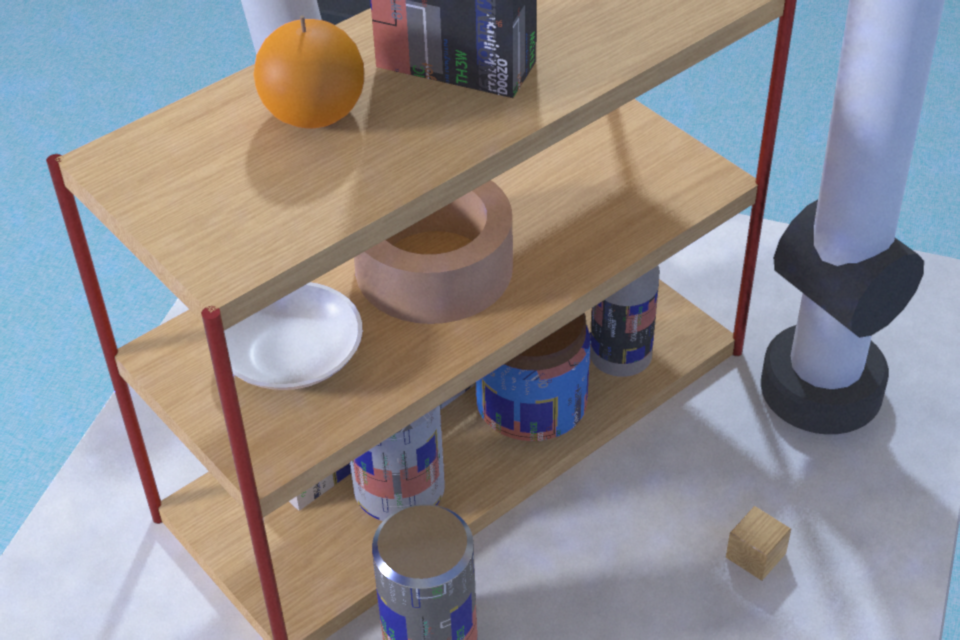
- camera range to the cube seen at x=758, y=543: 1064 mm
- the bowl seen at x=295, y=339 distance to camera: 997 mm
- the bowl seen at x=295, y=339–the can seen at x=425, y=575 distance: 182 mm
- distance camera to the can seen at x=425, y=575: 942 mm
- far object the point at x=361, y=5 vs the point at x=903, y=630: the point at x=361, y=5
